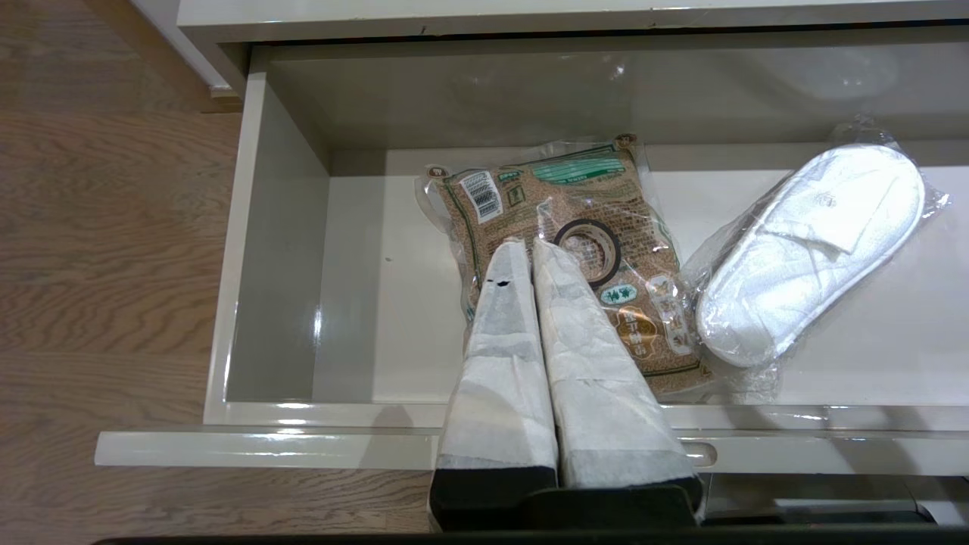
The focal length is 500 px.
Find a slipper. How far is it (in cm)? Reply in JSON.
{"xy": [839, 216], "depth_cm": 45.2}
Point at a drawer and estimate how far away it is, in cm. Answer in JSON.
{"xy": [334, 369], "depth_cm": 48.8}
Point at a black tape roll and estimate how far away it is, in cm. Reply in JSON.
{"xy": [587, 228], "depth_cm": 45.7}
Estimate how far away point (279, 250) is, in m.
0.421
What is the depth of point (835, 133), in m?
0.495
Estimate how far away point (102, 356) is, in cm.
93.1
